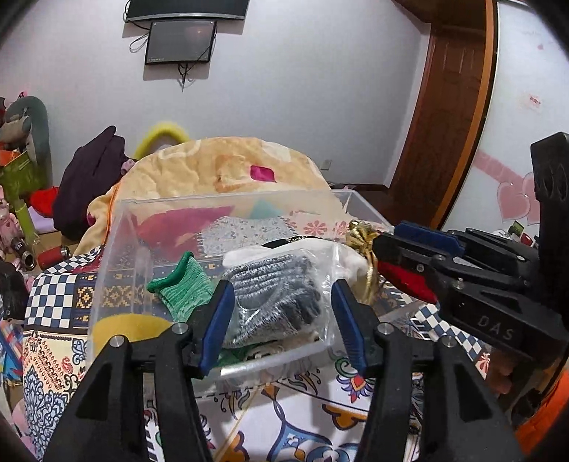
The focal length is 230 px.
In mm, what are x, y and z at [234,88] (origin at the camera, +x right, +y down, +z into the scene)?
(-323, -914, 1212)

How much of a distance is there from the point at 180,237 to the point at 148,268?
0.161 feet

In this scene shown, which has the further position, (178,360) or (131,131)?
(131,131)

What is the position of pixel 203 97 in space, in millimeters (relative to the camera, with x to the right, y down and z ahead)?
(-512, -838, 1176)

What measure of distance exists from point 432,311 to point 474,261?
139mm

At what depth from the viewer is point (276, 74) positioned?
1.246 m

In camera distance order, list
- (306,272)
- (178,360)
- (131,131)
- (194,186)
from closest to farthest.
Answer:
1. (178,360)
2. (306,272)
3. (194,186)
4. (131,131)

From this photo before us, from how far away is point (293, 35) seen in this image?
1089mm

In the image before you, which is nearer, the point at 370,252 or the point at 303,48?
the point at 370,252

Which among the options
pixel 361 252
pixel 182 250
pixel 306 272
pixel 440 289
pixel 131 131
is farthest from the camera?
pixel 131 131

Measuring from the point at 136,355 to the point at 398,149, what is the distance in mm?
2523

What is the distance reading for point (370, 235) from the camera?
16.5cm

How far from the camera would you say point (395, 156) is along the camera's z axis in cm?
211.0

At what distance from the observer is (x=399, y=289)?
0.471 ft

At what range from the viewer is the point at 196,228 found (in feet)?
0.707

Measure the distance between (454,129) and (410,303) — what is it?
2047 millimetres

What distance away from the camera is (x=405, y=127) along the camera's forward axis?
1903 millimetres

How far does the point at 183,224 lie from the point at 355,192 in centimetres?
19.7

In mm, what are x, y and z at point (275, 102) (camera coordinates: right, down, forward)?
(-64, -887, 1374)

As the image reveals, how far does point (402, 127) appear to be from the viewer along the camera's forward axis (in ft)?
6.319

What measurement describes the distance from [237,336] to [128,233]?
0.447 feet

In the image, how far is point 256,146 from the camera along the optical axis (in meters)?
0.757

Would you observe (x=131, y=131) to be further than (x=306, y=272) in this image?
Yes
